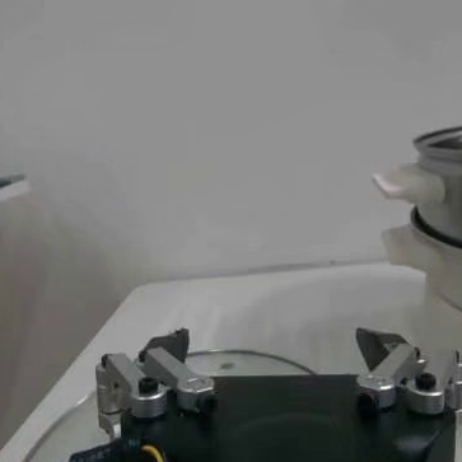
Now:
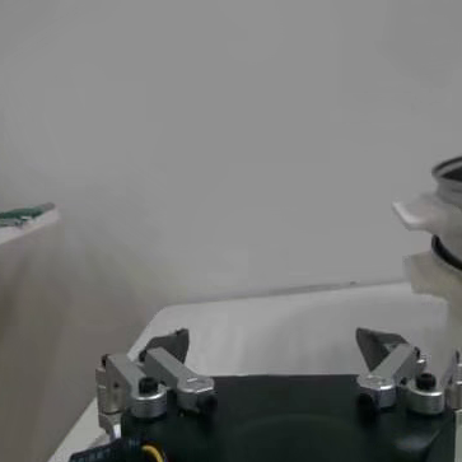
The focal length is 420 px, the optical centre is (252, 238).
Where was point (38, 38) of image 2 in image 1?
out of view
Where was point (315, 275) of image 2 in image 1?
[294, 254]
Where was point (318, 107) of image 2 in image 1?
[301, 80]
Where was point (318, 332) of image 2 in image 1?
[296, 310]
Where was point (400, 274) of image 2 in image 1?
[379, 251]
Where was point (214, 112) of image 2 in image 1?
[193, 83]
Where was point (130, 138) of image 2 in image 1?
[105, 108]
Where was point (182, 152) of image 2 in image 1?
[160, 124]
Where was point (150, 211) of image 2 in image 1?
[126, 186]
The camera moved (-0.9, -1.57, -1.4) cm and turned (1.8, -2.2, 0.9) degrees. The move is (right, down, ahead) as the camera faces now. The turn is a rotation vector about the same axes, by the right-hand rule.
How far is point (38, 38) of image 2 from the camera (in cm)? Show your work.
Match in image 1: out of view, so can't triangulate
Estimated depth ≈ 65.6 cm
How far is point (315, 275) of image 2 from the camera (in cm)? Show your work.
Match in image 1: (294, 254)
Lens distortion: small
Corrected for the turn = (294, 254) rotated by (-1.8, 2.2, -0.9) degrees = (311, 267)
Parallax in y = 267 - 275 = -8 px, too small to triangulate
Estimated depth ≈ 71.4 cm
